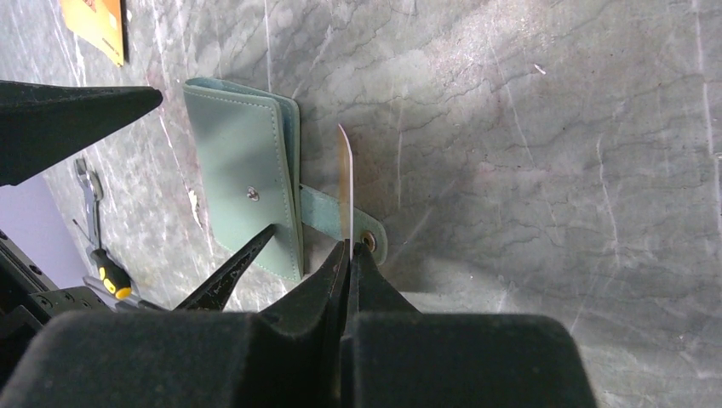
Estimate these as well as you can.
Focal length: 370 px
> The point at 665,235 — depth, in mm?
98
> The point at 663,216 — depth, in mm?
97
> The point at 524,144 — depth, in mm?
113
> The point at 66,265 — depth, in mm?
642
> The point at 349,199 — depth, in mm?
164
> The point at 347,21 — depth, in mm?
137
